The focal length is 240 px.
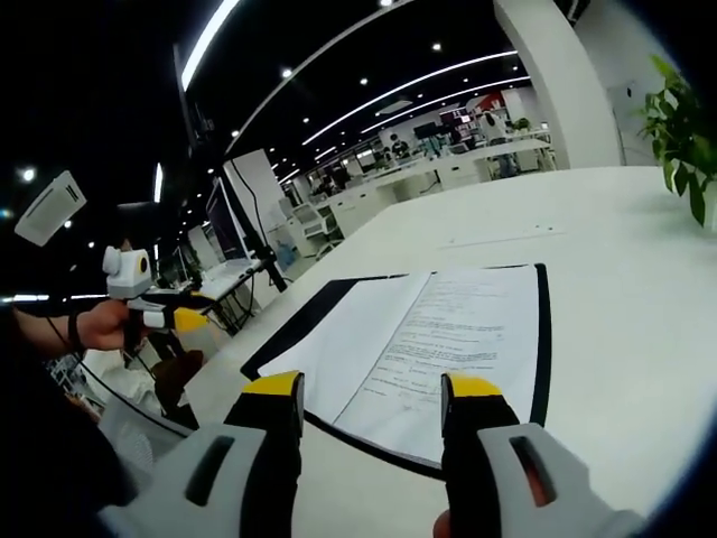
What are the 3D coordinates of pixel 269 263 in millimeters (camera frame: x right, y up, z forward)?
(-318, 33, 726)

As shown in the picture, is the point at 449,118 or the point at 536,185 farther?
the point at 449,118

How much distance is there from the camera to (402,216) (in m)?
0.895

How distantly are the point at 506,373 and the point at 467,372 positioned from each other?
0.041 metres

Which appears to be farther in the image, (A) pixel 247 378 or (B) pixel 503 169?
(B) pixel 503 169

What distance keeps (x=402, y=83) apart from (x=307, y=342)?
541.9cm

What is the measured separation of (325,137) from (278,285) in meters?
5.654

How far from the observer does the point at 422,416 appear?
0.186 meters

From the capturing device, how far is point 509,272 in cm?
31.7

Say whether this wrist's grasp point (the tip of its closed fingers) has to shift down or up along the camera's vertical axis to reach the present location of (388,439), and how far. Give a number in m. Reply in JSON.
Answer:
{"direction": "down", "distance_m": 0.089}

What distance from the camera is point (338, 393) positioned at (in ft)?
0.844

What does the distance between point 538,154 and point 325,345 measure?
5.320 m

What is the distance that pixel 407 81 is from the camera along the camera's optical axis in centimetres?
370.8

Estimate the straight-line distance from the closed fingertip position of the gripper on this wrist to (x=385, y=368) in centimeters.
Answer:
14.9

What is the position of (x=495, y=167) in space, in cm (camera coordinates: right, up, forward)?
(245.0, 203.5, 371.7)

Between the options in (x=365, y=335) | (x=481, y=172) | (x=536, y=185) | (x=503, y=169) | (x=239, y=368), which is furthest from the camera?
(x=503, y=169)

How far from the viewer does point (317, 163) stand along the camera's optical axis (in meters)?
5.406

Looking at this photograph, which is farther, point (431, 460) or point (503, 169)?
point (503, 169)

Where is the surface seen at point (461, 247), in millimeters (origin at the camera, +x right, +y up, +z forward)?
(199, 58, 475)

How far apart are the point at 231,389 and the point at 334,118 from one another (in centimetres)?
571.1

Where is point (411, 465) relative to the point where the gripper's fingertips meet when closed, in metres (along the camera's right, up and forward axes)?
(0.035, -0.105, 0.029)

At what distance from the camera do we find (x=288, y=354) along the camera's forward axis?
1.237 ft

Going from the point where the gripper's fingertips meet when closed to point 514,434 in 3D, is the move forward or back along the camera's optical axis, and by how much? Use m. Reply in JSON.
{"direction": "back", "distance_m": 0.075}

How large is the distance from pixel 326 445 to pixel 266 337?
0.334m

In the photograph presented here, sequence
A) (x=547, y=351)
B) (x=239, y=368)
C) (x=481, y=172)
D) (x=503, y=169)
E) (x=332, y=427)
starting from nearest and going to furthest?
(x=547, y=351) < (x=332, y=427) < (x=239, y=368) < (x=481, y=172) < (x=503, y=169)

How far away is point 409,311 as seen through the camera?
34.7cm

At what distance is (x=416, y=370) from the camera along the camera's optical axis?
0.242 meters
